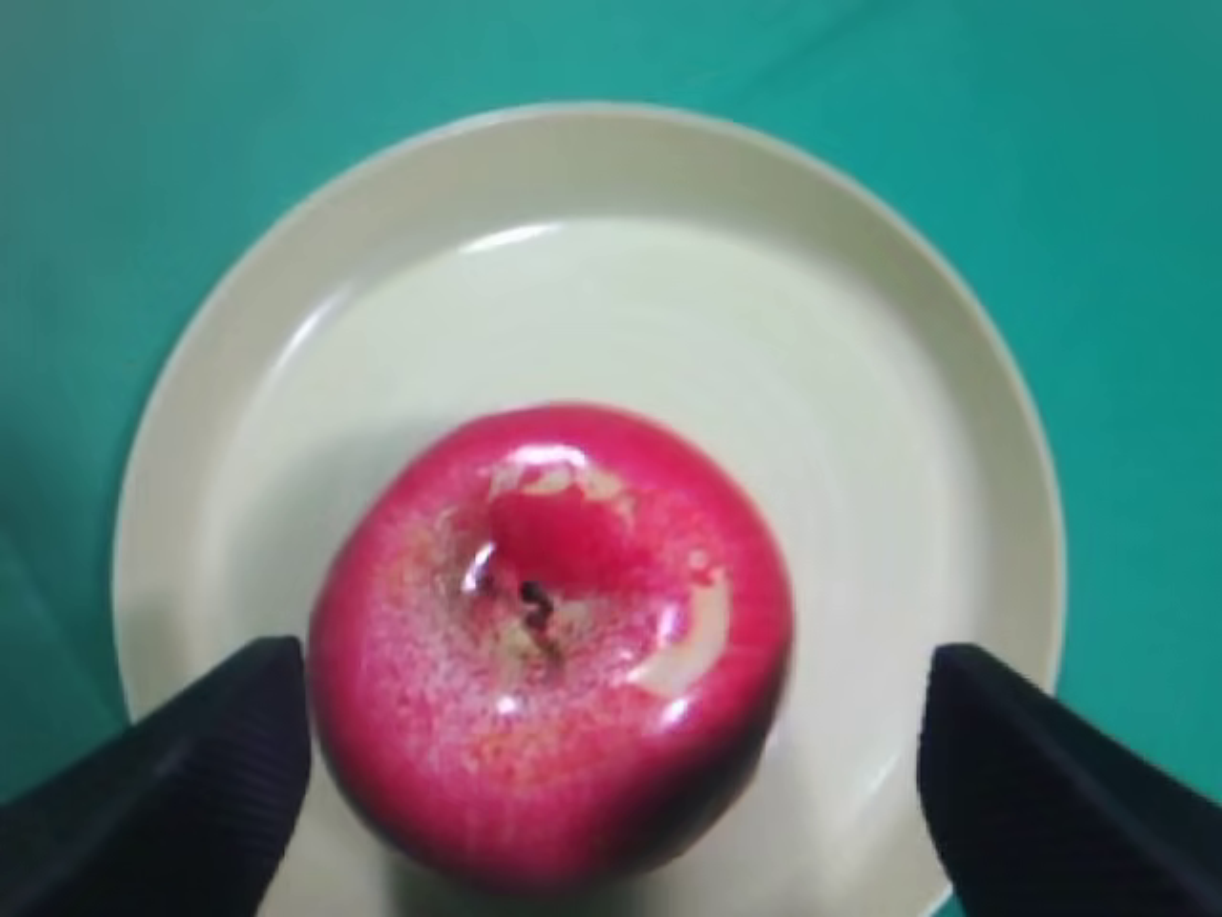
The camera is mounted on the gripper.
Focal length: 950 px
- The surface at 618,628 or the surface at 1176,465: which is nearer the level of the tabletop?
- the surface at 1176,465
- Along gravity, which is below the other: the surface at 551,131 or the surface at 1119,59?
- the surface at 1119,59
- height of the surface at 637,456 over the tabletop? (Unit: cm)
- approximately 7.2 centimetres
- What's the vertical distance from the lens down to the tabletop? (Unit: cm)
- approximately 20.5 centimetres
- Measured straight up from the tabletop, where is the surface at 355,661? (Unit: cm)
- approximately 7.0 centimetres
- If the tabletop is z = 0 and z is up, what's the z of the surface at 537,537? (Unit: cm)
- approximately 7.2 centimetres
